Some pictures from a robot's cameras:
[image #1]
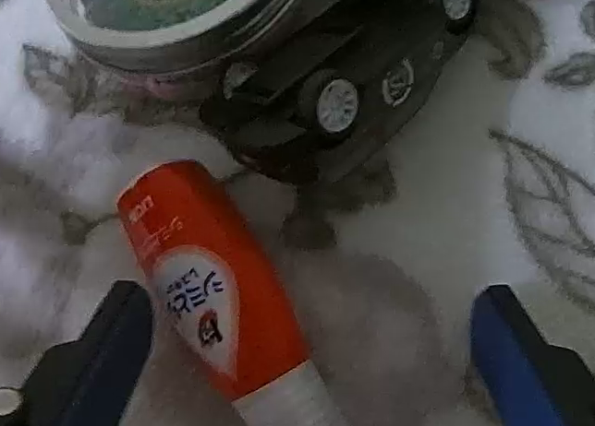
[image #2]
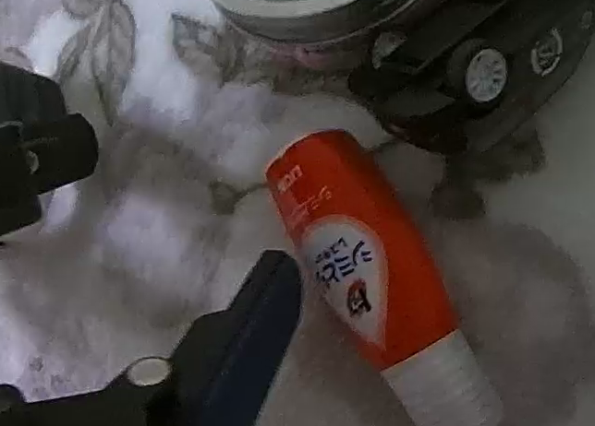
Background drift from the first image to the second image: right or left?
right
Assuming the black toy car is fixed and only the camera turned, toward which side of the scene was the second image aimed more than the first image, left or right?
left
